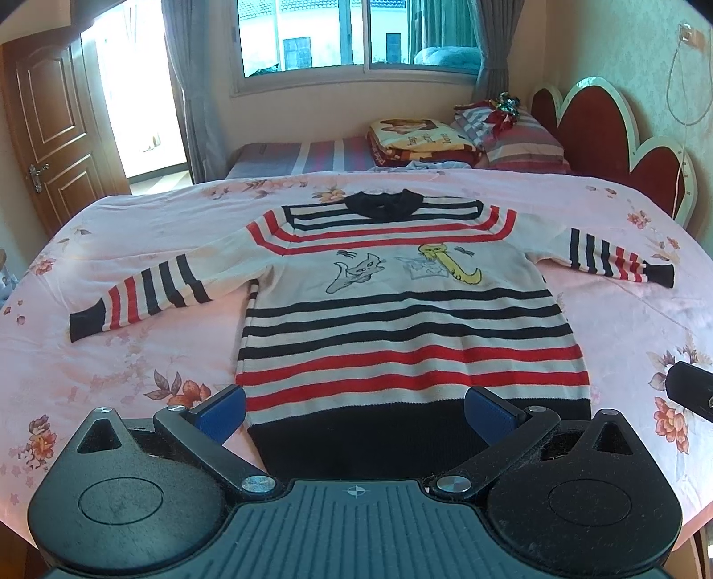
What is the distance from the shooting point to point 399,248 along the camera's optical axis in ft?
1.731

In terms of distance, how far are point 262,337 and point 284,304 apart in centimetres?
6.3

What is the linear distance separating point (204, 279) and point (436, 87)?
6.669 feet

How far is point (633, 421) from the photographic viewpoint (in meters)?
0.282

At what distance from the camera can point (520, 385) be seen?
13.19 inches

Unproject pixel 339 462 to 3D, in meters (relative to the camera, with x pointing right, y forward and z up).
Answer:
(-0.017, 0.289, -0.145)

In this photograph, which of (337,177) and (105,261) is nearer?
(105,261)

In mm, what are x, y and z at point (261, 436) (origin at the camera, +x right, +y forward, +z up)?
(-96, 306, -127)

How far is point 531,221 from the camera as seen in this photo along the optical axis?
591mm

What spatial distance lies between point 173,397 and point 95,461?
331 mm

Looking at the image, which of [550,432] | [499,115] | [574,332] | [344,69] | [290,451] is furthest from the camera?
[344,69]

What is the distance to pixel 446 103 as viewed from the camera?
1828mm

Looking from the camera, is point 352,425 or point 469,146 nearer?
point 352,425

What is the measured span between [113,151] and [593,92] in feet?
10.687

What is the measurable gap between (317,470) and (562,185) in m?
0.875

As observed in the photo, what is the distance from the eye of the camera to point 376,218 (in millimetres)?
597

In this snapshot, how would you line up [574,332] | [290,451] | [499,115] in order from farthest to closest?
[499,115], [574,332], [290,451]

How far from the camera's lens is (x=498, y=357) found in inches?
14.36

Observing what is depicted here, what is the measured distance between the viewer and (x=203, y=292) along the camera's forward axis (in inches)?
17.90

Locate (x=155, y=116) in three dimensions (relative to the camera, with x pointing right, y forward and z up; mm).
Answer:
(-2140, 2601, 2030)

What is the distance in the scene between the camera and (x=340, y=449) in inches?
11.72

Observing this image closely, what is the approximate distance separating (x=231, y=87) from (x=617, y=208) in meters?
2.157

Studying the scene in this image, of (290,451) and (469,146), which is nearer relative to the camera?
(290,451)
